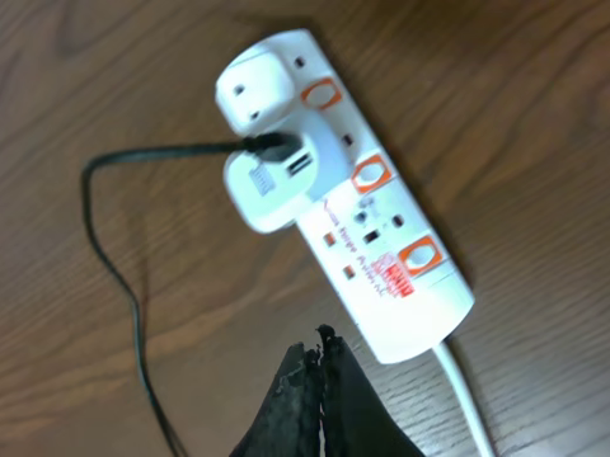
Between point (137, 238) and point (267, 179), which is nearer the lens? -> Point (267, 179)
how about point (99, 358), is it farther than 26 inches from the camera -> No
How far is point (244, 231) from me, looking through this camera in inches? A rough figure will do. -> Around 11 inches
